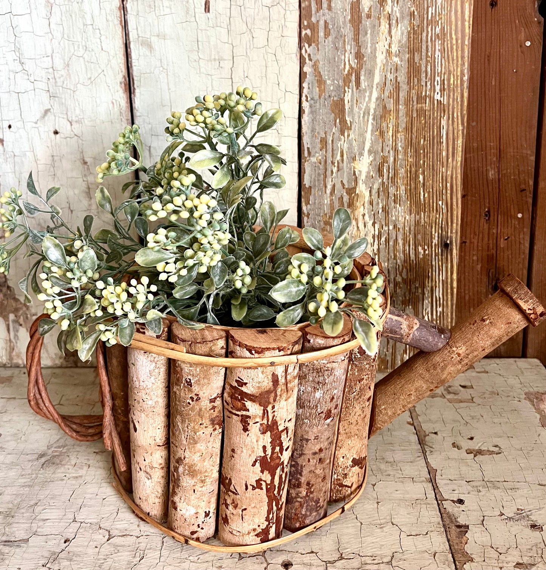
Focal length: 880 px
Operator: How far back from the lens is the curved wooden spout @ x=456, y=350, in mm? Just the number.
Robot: 667
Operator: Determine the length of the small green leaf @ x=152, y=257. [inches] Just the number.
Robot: 0.9
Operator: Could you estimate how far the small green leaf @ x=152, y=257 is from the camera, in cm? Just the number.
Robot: 54.0
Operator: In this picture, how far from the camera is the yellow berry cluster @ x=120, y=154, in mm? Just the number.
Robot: 570
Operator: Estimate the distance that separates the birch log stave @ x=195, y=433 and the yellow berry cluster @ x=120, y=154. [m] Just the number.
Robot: 0.189
